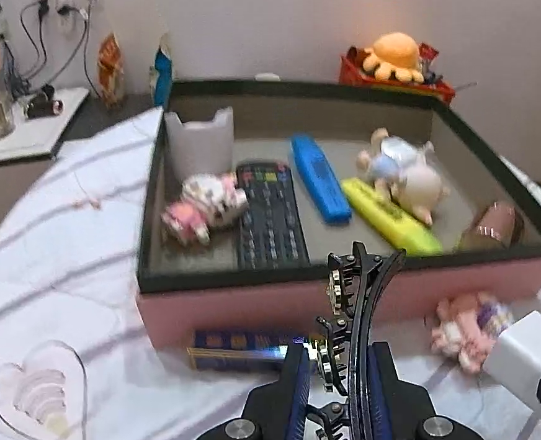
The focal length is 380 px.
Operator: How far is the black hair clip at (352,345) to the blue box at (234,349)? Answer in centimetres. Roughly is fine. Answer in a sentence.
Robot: My estimate is 9 cm.
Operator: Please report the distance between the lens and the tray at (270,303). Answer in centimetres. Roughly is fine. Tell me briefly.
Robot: Maybe 19 cm.
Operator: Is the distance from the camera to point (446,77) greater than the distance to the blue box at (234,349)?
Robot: yes
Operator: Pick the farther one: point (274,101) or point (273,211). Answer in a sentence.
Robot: I think point (274,101).
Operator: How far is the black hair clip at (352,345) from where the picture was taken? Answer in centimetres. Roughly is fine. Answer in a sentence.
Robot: I'd say 11 cm.
